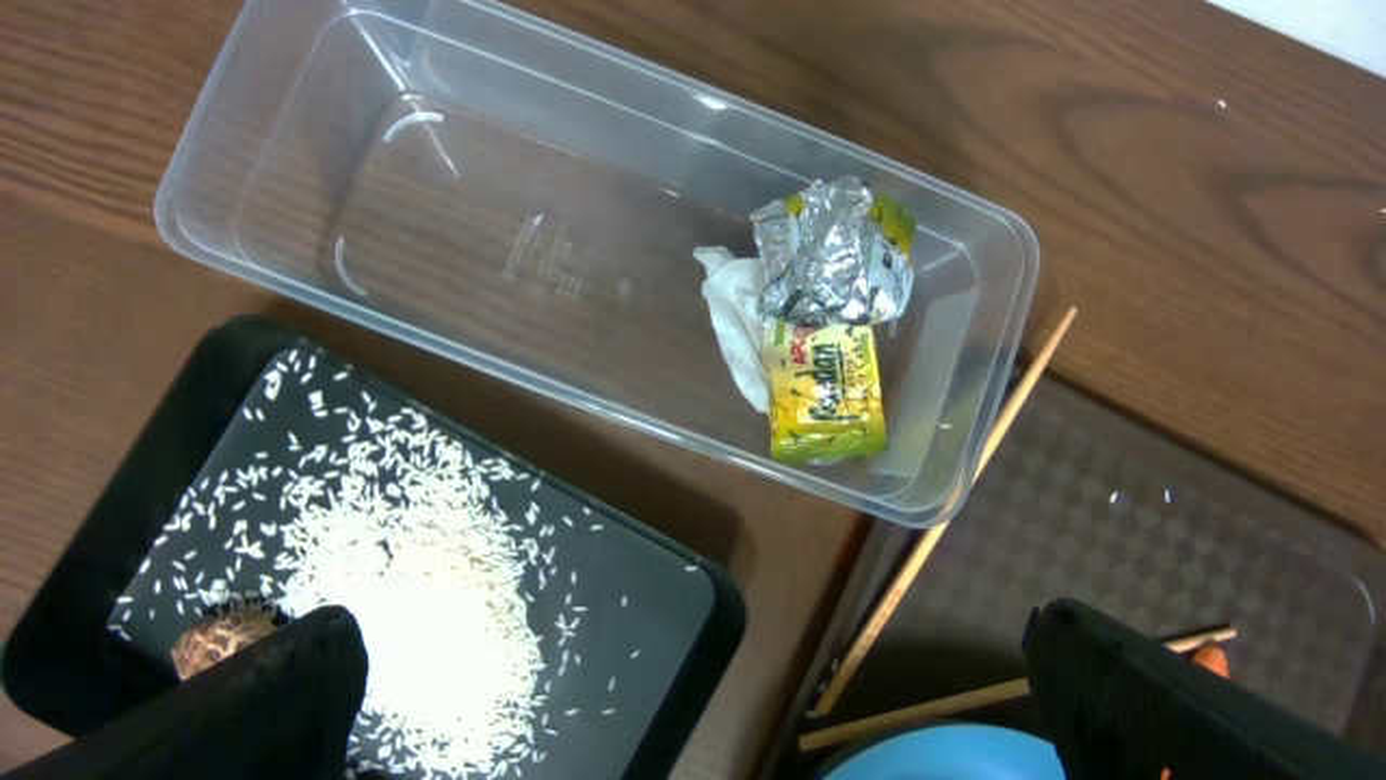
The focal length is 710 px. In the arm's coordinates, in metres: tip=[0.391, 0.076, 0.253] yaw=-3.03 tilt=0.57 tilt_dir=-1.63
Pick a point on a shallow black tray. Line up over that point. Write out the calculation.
Shallow black tray: at (79, 674)
Spot straight below the gripper: (638, 515)
Error right in the image ≈ -0.250 m
Error up in the image ≈ -0.072 m
Image right, in the arm's axes = (cos(yaw), sin(yaw)) = (cos(-3.03), sin(-3.03)) = (-0.994, -0.111)
Image up, in the arm's axes = (-sin(yaw), cos(yaw)) = (0.111, -0.994)
Move = error right × image right + error up × image up = -0.250 × (-0.994, -0.111) + (-0.072) × (0.111, -0.994) = (0.241, 0.099) m
Target = tip + move = (0.391, 0.076) + (0.241, 0.099) = (0.632, 0.175) m
Distance to move = √(0.241² + 0.099²) = 0.261 m
Already lined up (within 0.02 m)? 0.261 ≥ 0.02, so no
